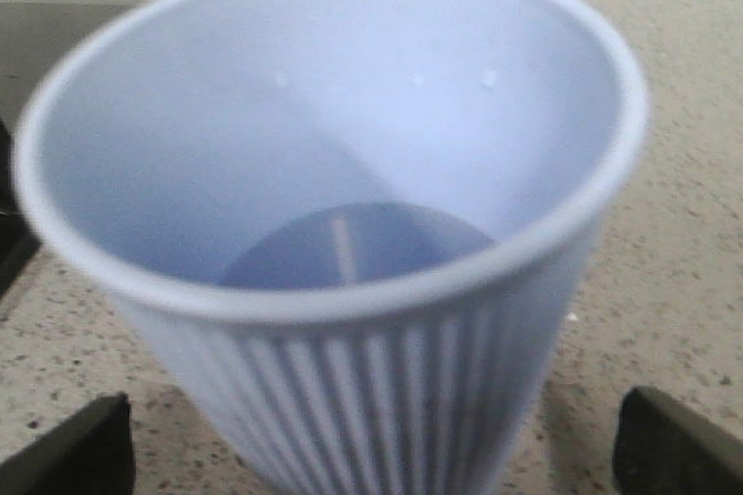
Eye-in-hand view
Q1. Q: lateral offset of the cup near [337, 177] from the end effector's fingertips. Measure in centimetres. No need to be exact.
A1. left: 1 centimetre

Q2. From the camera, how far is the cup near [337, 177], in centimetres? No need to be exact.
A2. 13 centimetres

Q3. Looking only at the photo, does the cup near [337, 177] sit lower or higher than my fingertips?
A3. higher

